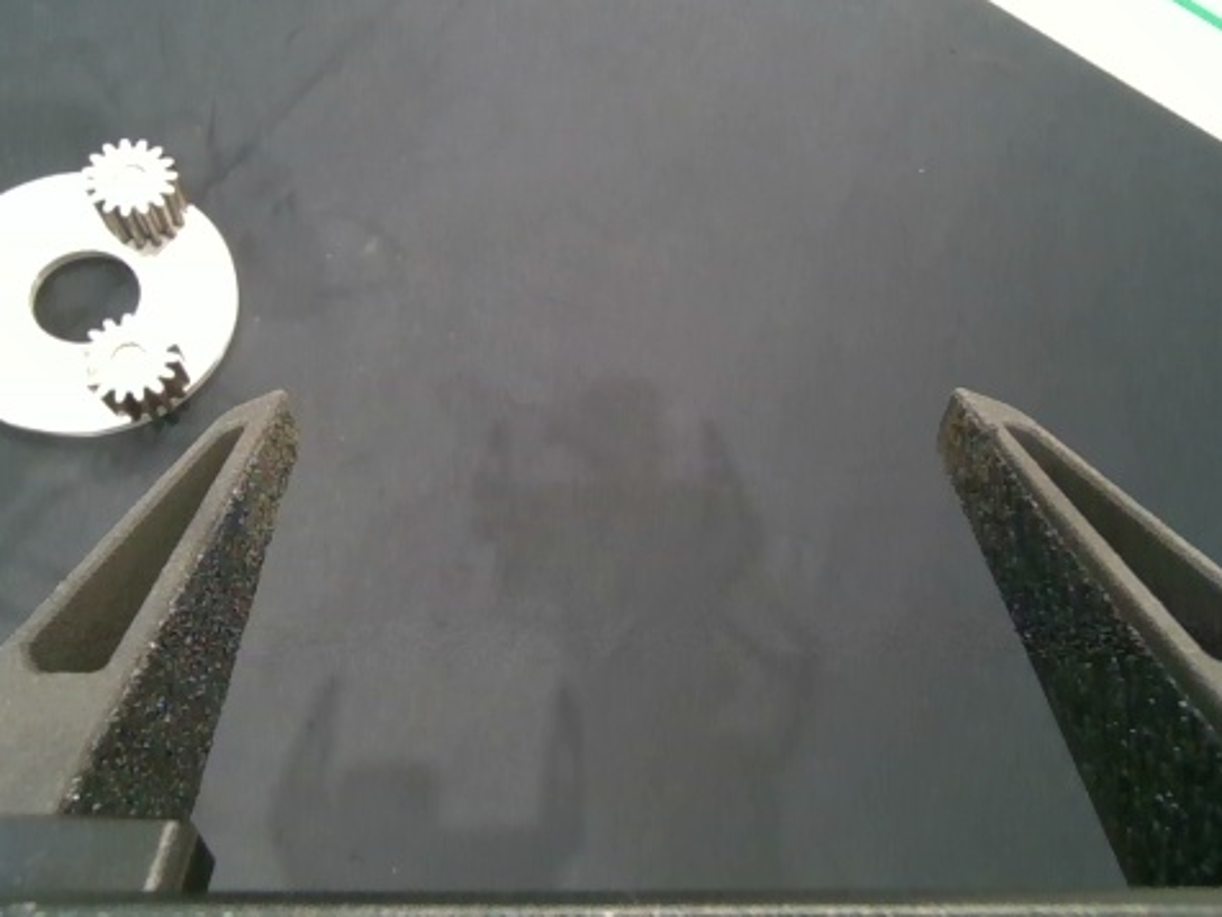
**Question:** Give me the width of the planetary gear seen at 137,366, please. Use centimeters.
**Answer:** 4.7cm

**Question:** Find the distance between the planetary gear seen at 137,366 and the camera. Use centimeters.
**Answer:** 36.9cm

